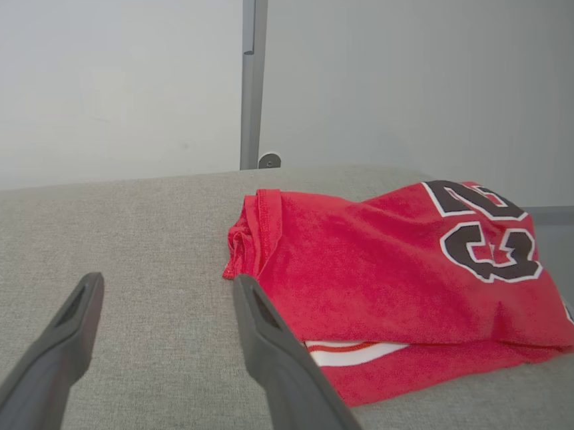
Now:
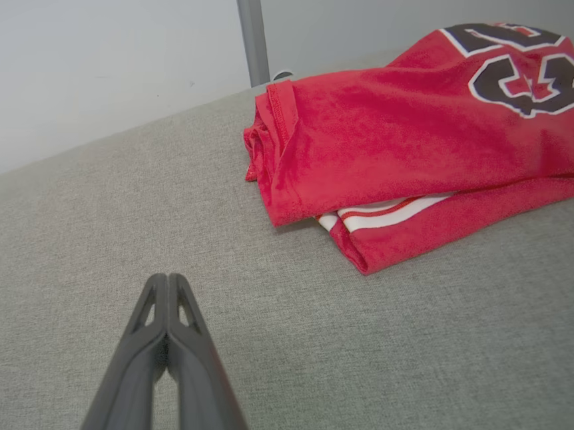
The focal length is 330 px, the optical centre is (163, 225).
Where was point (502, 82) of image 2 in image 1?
[469, 246]
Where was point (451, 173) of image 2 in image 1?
[413, 324]
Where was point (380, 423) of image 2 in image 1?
out of view
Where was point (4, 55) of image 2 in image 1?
[8, 76]
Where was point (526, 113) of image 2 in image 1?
[485, 277]
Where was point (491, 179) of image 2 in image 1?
[447, 337]
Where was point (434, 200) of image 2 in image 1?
[394, 347]
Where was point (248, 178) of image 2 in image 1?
[224, 276]
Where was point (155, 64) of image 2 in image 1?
[154, 122]
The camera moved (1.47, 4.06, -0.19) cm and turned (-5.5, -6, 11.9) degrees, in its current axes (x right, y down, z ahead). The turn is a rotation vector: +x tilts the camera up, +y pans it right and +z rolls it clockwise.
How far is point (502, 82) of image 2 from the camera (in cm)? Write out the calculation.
In image 1: (469, 246)
Lens distortion: too large to triangulate
Estimated depth ≈ 20.5 cm
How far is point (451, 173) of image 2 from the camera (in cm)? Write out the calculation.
In image 1: (413, 324)
Lens distortion: too large to triangulate
Estimated depth ≈ 20.0 cm
